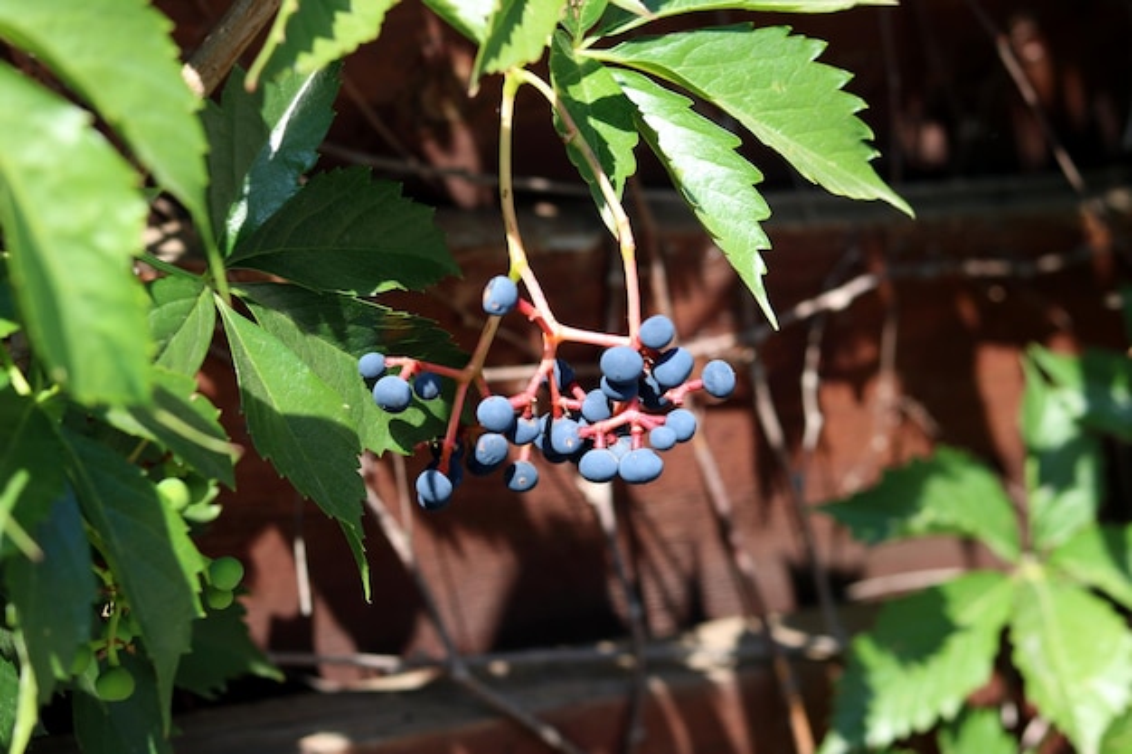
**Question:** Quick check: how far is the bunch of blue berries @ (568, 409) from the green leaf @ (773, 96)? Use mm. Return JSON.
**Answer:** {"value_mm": 77}

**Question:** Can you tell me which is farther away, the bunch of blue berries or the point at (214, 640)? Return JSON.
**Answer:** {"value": "point at (214, 640)"}

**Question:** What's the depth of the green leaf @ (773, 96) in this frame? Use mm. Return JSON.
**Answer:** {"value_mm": 392}

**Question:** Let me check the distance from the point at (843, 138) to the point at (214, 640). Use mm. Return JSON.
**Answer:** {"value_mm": 206}

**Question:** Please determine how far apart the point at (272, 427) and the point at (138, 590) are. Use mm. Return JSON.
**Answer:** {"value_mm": 47}

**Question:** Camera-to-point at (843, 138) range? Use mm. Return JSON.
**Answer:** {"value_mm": 388}

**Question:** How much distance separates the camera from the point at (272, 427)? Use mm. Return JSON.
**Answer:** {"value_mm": 390}

